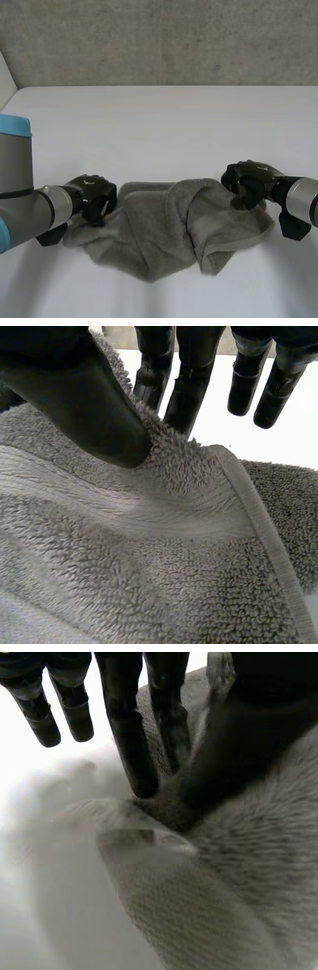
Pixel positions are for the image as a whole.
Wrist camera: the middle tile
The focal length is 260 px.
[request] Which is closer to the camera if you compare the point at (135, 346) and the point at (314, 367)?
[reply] The point at (314, 367)
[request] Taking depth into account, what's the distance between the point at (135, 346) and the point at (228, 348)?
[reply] 33.3 centimetres
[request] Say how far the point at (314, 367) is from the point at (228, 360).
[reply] 18.6 centimetres
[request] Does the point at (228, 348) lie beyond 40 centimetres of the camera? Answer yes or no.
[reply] Yes
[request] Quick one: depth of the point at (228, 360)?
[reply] 60.6 centimetres
